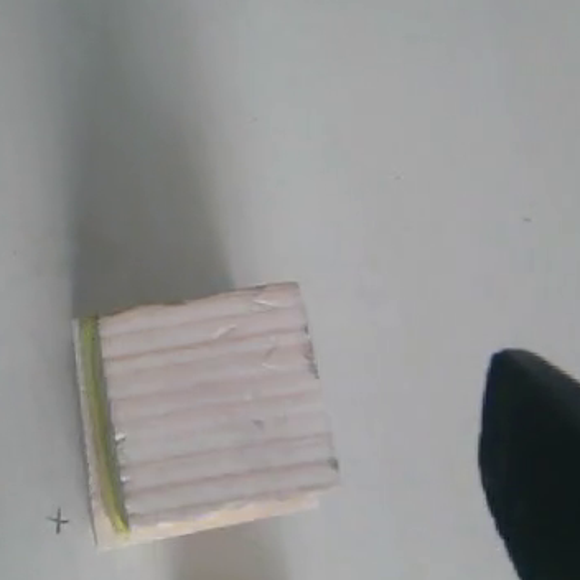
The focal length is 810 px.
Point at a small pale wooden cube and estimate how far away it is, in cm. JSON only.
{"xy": [206, 419], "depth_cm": 18.6}
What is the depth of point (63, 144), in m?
0.400
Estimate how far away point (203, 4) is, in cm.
43.3
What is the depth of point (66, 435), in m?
0.364
